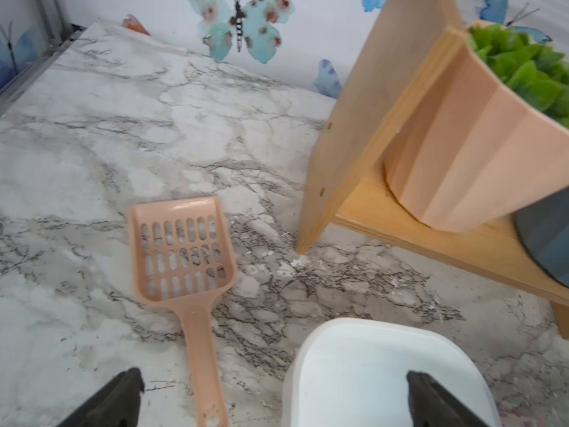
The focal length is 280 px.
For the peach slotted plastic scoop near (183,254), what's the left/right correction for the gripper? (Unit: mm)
left by 87
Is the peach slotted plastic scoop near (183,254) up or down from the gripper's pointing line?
down
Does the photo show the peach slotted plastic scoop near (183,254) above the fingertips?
yes
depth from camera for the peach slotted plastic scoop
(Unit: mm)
276
